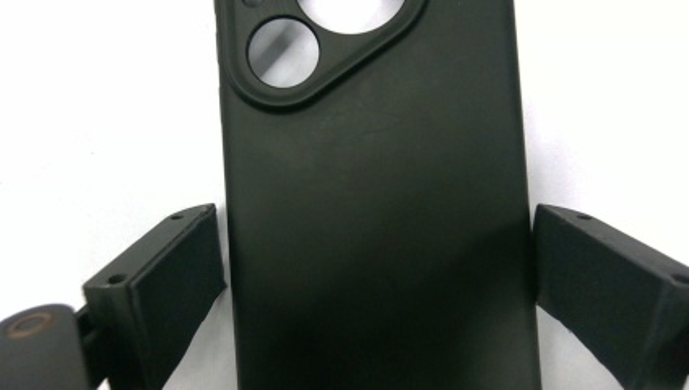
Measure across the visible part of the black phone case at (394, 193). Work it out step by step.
Physical size ≈ 7.1 cm
Edge pixels: (228, 202), (525, 187)
Size in the image = √((525 - 228)² + (202 - 187)²) = 297 px
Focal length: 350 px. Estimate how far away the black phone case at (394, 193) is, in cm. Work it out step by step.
Depth = focal length · physical size / size in the image = 350 · 7.1 / 297 = 8.4 cm
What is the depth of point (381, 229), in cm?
8.5
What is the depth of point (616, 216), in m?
0.10
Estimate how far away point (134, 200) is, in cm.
10.1
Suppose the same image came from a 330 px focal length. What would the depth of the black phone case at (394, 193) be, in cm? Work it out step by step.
Depth = focal length · physical size / size in the image = 330 · 7.1 / 297 = 7.9 cm
